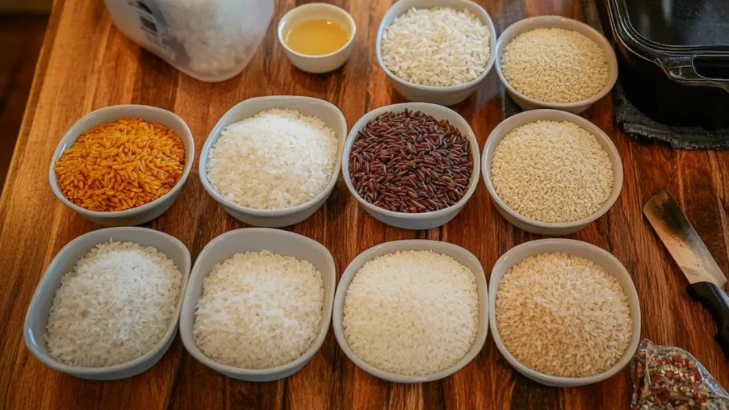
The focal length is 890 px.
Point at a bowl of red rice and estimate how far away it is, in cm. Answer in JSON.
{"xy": [123, 164], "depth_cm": 75.7}
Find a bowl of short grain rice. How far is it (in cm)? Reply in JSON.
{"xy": [108, 303], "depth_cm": 68.0}
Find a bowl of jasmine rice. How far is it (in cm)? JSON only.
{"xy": [274, 159], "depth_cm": 74.9}
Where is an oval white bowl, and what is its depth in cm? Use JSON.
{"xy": [67, 265], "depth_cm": 71.2}
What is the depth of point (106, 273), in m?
0.695
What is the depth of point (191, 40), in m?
0.813
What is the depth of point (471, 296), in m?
0.706
